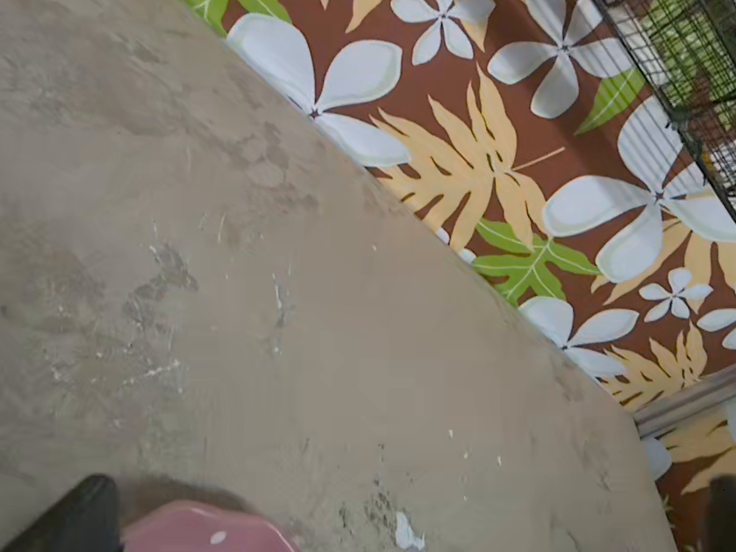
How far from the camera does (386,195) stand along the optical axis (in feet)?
2.06

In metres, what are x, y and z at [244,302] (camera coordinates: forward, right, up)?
(0.399, -0.079, -0.013)

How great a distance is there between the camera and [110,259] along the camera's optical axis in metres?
0.34

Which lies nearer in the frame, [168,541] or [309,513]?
[168,541]

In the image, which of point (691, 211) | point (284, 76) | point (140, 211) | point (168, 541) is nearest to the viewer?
point (168, 541)

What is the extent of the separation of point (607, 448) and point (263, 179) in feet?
1.87

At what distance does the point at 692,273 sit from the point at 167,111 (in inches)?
26.74

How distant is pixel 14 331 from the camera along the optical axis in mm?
285

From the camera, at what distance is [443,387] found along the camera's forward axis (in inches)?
21.29

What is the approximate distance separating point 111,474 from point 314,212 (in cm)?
26.4

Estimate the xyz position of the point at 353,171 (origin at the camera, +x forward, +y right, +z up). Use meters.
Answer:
(0.597, -0.013, 0.102)

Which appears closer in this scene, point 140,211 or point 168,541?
point 168,541

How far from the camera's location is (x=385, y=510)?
417mm

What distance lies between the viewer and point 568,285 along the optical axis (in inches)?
30.93

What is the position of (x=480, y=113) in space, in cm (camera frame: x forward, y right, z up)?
(61.3, 12.2, 16.5)

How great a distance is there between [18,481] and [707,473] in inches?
36.28

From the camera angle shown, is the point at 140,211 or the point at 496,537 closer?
the point at 140,211

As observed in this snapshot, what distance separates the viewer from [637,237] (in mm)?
727

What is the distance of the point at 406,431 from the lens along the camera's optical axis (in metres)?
0.47

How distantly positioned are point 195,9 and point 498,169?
1.172ft

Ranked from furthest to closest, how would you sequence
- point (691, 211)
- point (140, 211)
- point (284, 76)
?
point (691, 211) > point (284, 76) > point (140, 211)

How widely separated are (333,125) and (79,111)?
1.000 feet

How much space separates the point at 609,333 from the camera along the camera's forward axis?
33.45 inches
